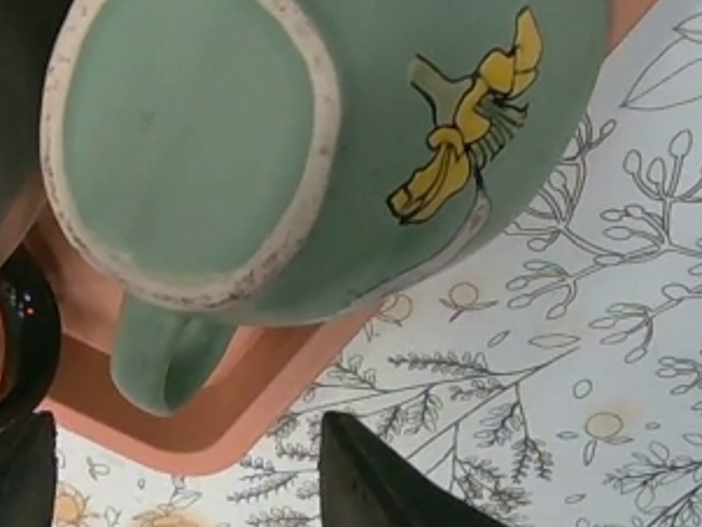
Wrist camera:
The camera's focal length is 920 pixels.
Q1. Who's closer to the camera, the surface at x=159, y=78 or the surface at x=80, y=430?
A1. The surface at x=159, y=78.

Q2. How far does the surface at x=600, y=211 sit from the surface at x=430, y=227? I need it in inches.
A2. Around 3.7 inches.

Q3. Which object has the greater depth, the surface at x=430, y=227 or the surface at x=600, y=211?
A3. The surface at x=600, y=211.

